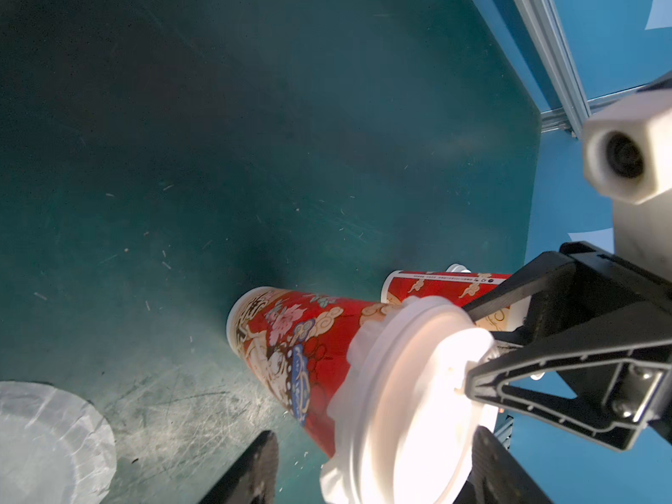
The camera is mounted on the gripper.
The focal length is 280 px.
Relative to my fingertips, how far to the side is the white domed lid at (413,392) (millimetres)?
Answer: 13 mm to the right.
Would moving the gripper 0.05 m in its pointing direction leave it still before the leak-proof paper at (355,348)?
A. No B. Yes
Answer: A
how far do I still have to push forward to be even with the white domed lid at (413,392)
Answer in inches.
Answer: 0.3 in.
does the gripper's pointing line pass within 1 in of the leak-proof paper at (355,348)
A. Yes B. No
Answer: A
